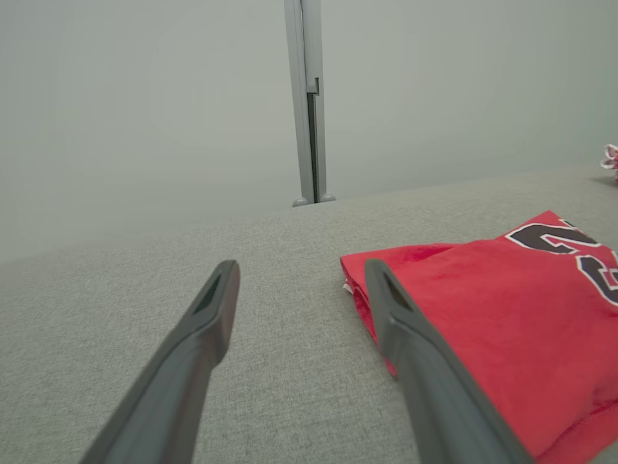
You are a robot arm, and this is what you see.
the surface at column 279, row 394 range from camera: 0.19 m
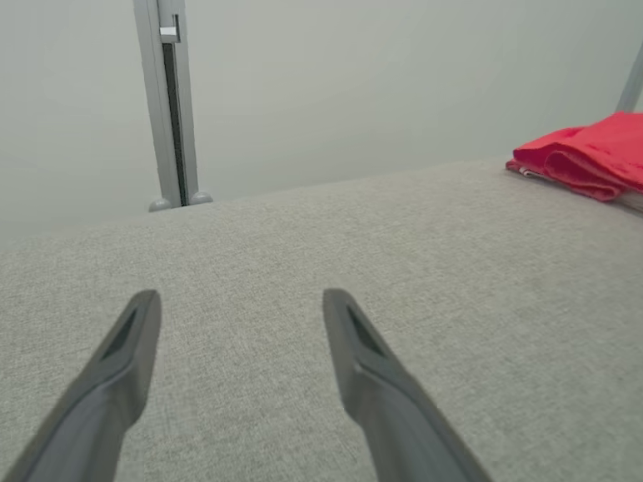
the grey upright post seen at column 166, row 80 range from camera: 0.60 m
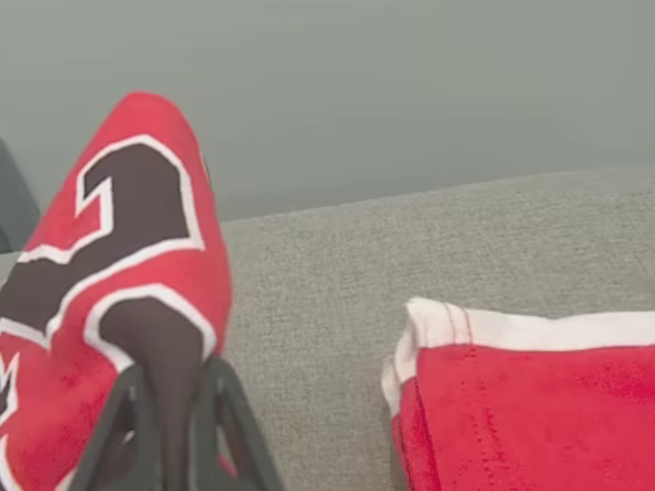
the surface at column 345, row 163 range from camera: 0.68 m
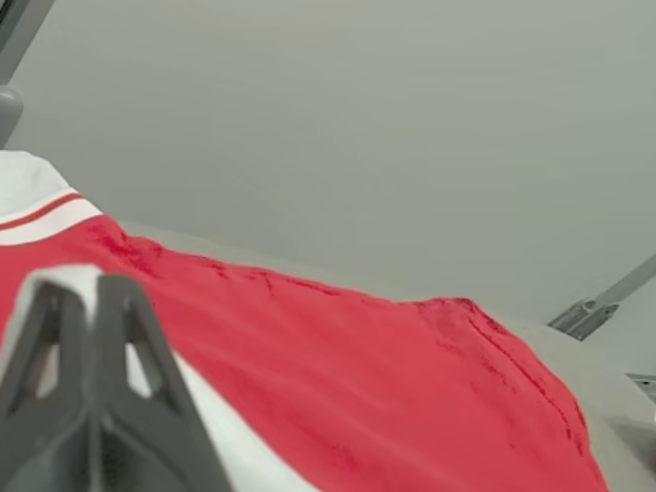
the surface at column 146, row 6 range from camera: 0.60 m
